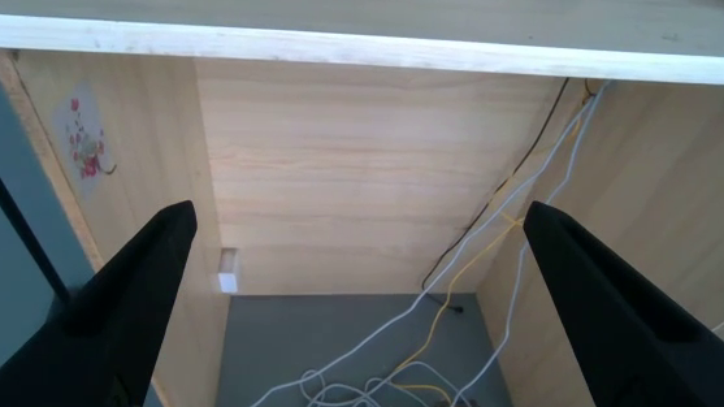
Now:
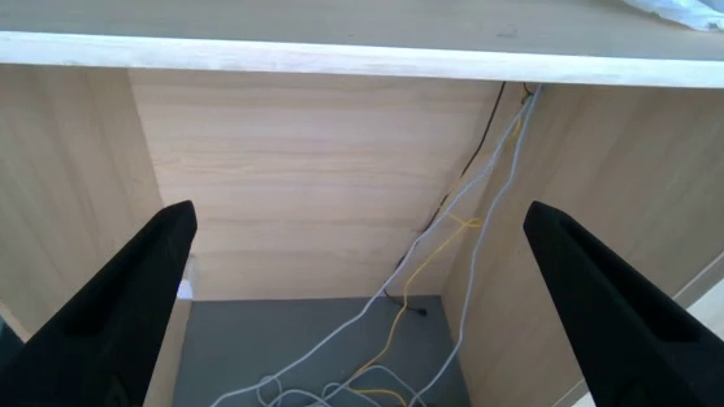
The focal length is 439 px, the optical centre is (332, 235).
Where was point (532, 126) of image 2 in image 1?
[591, 126]
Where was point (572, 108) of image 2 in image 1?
[640, 108]
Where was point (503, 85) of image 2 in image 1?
[565, 83]
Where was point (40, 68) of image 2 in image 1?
[143, 60]
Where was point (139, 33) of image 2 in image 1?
[343, 27]
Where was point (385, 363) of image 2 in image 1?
[425, 359]
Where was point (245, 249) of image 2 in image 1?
[289, 244]
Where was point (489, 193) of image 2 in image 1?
[538, 191]
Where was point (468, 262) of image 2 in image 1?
[511, 259]
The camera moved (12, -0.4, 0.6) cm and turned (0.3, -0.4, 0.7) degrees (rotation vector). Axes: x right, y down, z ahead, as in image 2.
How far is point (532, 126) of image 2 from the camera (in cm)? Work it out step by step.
In image 1: (591, 126)
Lens distortion: small
Without the rotation = (591, 126) rotated by (-0.3, 0.4, -0.7) degrees = (593, 125)
Parallax in x = 593 − 532 = 61 px
Pixels from centre = 593 − 332 = 261 px
Depth = (focal length × move right − pixels from centre × move ahead) ÷ parallax = (439 × 12 − 261 × 0.6) ÷ 61 = (5268 − 156.6) ÷ 61 = 5111.4 ÷ 61 = 83.8 cm
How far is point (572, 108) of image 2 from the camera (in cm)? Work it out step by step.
In image 1: (640, 108)
Lens distortion: small
Without the rotation = (640, 108) rotated by (-0.3, 0.4, -0.7) degrees = (643, 106)
Parallax in x = 643 − 572 = 71 px
Pixels from centre = 643 − 332 = 311 px
Depth = (focal length × move right − pixels from centre × move ahead) ÷ parallax = (439 × 12 − 311 × 0.6) ÷ 71 = (5268 − 186.6) ÷ 71 = 5081.4 ÷ 71 = 71.6 cm
